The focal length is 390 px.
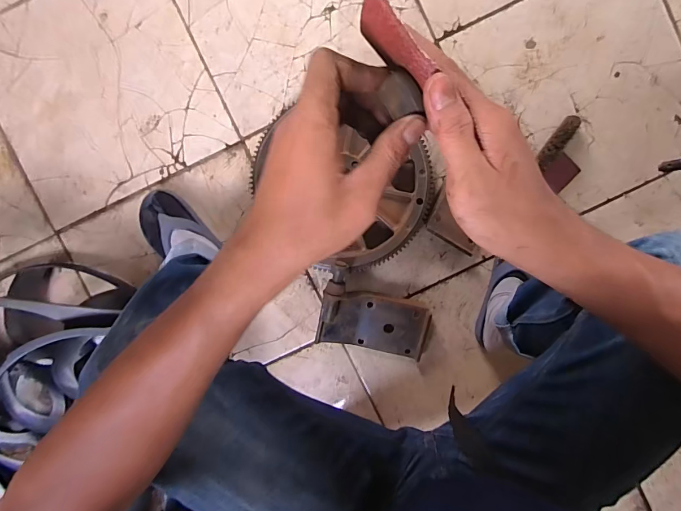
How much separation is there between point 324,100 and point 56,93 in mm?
809

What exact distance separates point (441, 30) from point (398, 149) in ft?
2.036

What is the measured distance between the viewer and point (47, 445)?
0.243 m

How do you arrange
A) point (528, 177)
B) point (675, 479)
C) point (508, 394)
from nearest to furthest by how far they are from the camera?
point (528, 177) → point (508, 394) → point (675, 479)

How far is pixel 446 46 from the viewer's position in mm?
702

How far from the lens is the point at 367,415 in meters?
0.751

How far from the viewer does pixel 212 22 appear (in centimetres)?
74.7

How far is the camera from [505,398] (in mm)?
445

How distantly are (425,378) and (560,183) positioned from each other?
45.0 centimetres

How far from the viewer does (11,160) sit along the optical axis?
80.4 centimetres

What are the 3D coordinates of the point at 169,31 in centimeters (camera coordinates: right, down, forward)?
(-31.0, -41.4, 75.4)

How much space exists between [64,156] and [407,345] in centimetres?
74.3

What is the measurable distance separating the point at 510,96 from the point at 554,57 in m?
0.103

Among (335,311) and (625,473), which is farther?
(335,311)

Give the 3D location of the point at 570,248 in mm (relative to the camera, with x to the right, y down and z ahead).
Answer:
(129, -4, 205)

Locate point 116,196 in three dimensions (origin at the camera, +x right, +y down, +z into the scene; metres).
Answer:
(-0.420, -0.112, 0.785)

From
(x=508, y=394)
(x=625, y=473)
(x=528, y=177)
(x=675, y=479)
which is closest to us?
(x=528, y=177)

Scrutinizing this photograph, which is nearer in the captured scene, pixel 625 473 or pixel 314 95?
pixel 314 95

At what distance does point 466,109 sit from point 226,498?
1.099ft

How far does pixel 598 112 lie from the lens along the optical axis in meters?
0.675

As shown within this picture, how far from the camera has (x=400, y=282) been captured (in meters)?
0.733

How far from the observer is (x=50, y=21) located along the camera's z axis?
2.542 feet

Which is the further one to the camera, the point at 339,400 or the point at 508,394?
the point at 339,400
